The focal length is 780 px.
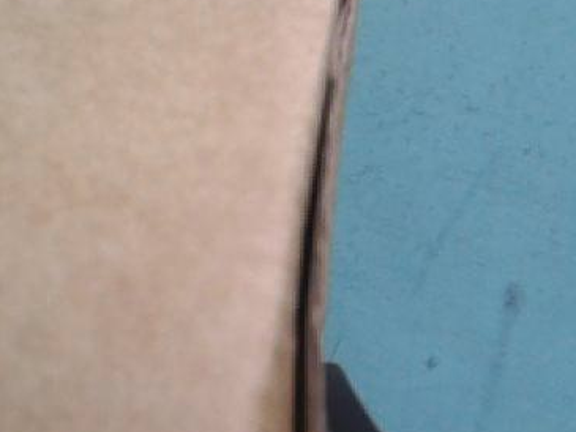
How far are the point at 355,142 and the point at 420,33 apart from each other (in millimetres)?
57

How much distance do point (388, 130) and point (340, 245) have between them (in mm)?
52

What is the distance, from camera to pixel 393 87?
308mm

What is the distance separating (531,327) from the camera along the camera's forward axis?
0.271 metres

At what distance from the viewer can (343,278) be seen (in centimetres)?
27.5

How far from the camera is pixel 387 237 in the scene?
0.926ft

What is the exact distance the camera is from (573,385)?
0.263 meters

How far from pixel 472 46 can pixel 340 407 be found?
0.240 metres

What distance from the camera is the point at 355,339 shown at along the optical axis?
0.267 metres

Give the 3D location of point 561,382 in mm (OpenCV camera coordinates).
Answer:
(91, 56, 263)

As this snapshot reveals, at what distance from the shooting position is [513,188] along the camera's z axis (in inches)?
11.49

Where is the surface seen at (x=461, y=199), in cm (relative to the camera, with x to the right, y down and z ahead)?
(6.4, -0.6, 28.9)

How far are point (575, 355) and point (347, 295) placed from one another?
79 millimetres

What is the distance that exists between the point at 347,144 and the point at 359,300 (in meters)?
0.062

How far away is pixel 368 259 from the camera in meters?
0.279

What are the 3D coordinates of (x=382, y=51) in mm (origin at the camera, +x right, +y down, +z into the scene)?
(38, -66, 314)

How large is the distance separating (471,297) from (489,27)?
116 millimetres

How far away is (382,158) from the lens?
295 mm
